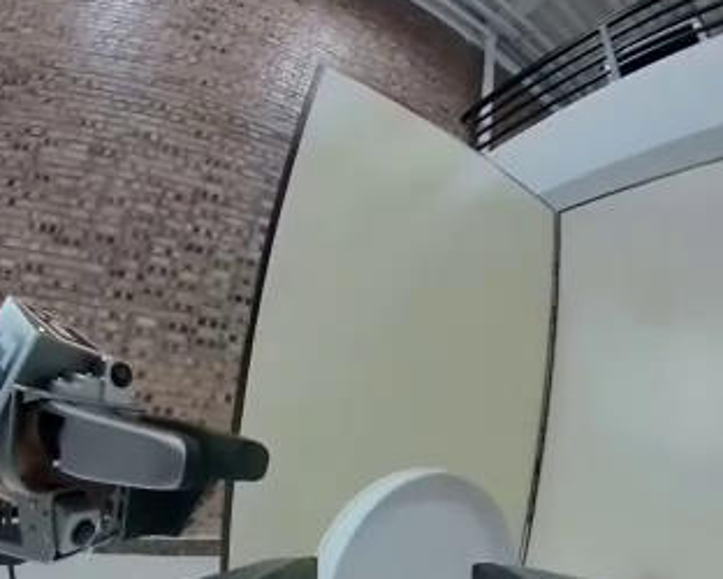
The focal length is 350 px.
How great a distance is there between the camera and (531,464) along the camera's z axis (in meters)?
0.854

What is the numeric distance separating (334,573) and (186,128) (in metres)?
2.535

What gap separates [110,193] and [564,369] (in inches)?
93.83

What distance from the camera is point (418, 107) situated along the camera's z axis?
10.098ft

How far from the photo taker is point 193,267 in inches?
77.78

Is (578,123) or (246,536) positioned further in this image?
(578,123)

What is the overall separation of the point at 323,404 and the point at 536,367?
66.1 cm

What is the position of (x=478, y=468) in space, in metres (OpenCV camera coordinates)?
(0.291, 0.437, 0.754)

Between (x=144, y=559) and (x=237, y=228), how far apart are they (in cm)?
197.4

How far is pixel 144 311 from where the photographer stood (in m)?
1.799

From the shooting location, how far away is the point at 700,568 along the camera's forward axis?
38.1 cm

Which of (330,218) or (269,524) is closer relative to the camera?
(269,524)

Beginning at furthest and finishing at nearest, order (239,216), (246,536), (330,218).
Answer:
(239,216) → (330,218) → (246,536)

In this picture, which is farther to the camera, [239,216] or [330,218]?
[239,216]

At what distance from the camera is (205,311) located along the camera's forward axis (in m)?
1.940

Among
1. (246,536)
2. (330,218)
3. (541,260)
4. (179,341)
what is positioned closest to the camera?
(246,536)

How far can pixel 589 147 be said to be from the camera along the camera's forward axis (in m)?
1.769

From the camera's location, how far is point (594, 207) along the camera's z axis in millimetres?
998

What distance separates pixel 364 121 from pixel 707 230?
2.853 feet

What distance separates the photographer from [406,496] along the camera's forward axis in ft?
1.215

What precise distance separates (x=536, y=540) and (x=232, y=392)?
1.691m

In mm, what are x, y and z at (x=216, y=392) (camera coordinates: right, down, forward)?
(-822, 539, 1847)

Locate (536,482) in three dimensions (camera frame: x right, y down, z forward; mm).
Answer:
(525, 557, 848)
